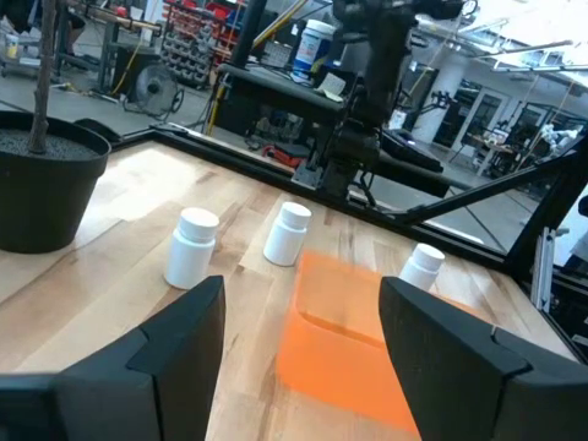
Q: In this picture, how far from the camera is pixel <458, 66>?
A. 417 cm B. 630 cm C. 276 cm D. 952 cm
A: A.
Q: Which is closest to the camera between pixel <516, 250> and pixel <458, 64>?
A. pixel <516, 250> B. pixel <458, 64>
A: A.
Q: Give the depth of pixel <66, 314> relative to the camera.
A. 30 cm B. 104 cm C. 16 cm D. 55 cm
A: A.
Q: How far does pixel <458, 66> sit from pixel <66, 314>?
A. 460 cm B. 728 cm
A: A.
Q: What's the range from the camera to pixel <535, 112>?
A. 405 cm B. 593 cm
A: A.
